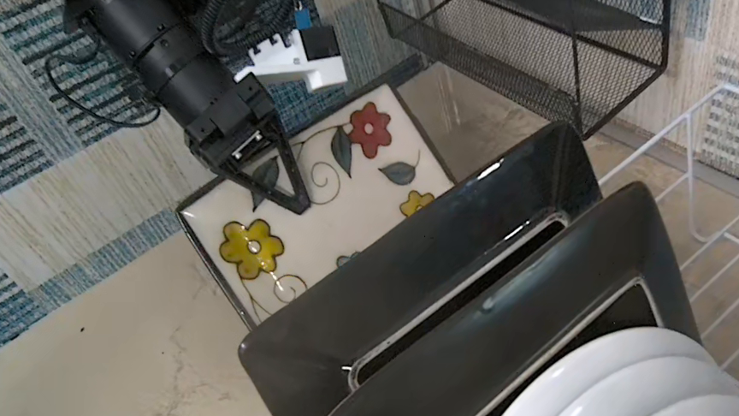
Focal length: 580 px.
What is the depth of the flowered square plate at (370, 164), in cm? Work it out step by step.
Physical size: about 21.3 cm
Edge pixels: (210, 270), (417, 126)
Size in pixels = sqrt((417 - 210)^2 + (270 - 126)^2) = 252 px
Depth = focal length * physical size / size in pixels = 580 * 21.3 / 252 = 49.0 cm
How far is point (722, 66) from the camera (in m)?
0.546
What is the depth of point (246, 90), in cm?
43.1
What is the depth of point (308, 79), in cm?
48.2
